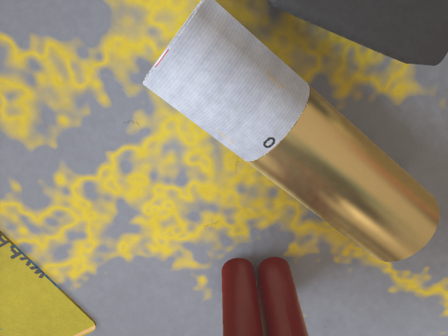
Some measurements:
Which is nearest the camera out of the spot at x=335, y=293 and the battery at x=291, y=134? The battery at x=291, y=134
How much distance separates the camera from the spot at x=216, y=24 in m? ~0.066 m
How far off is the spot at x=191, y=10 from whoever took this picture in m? ~0.081 m
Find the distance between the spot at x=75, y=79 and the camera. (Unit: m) ~0.086 m
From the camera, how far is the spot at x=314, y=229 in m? ~0.107 m
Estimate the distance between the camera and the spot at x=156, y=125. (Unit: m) ~0.092 m
